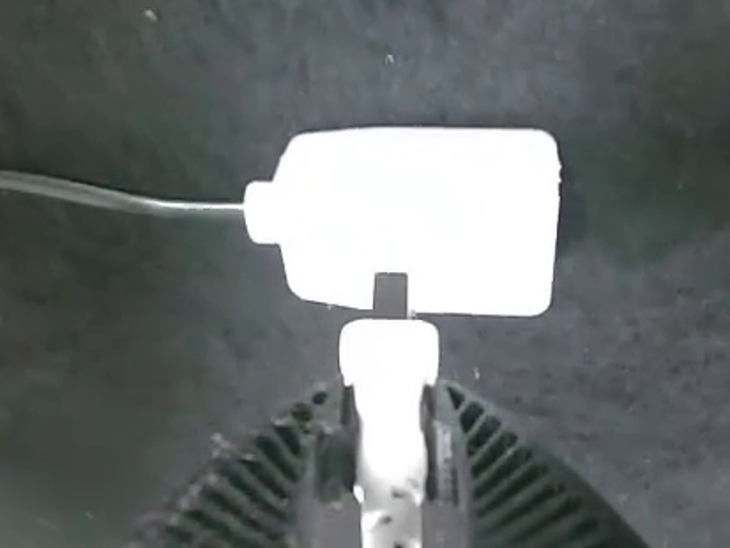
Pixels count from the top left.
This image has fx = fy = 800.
[INFO] distance camera to the boxy white socket located at (425, 213) (cm): 14
[INFO] real distance the surface at (244, 396) to the boxy white socket located at (425, 213) (cm): 8
[INFO] true distance the surface at (188, 442) to the surface at (264, 331) (cm): 5
[INFO] the surface at (190, 509) or the surface at (264, 331) in front: surface at (190, 509)
[INFO] depth at the surface at (41, 175) (cm): 16
[INFO] the surface at (188, 442) z distance from camera (cm): 21
[INFO] the surface at (709, 13) distance from viewpoint (cm): 12
[INFO] the surface at (504, 388) depth value (cm): 18
